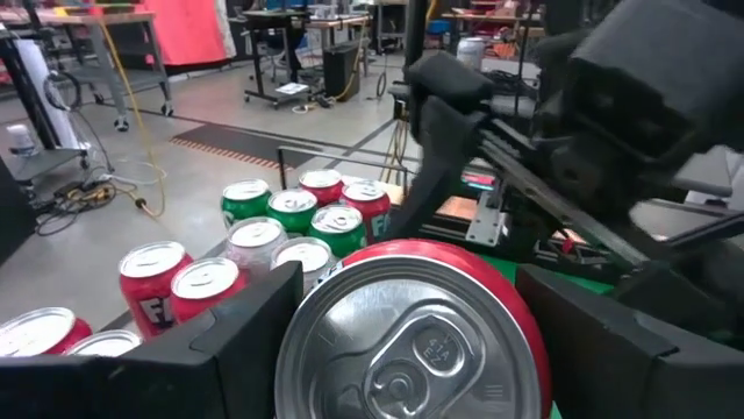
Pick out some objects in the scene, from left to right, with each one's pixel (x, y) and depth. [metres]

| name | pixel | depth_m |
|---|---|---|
| white container | [23, 144] | 2.705 |
| metal workbench | [117, 86] | 3.467 |
| yellow extension cord | [145, 135] | 3.422 |
| red fabric panel | [187, 32] | 4.700 |
| green soda can | [248, 198] | 0.449 |
| silver soda can | [251, 242] | 0.376 |
| green soda can | [294, 208] | 0.428 |
| silver soda can | [316, 257] | 0.355 |
| black computer tower | [338, 59] | 4.158 |
| green soda can | [342, 227] | 0.397 |

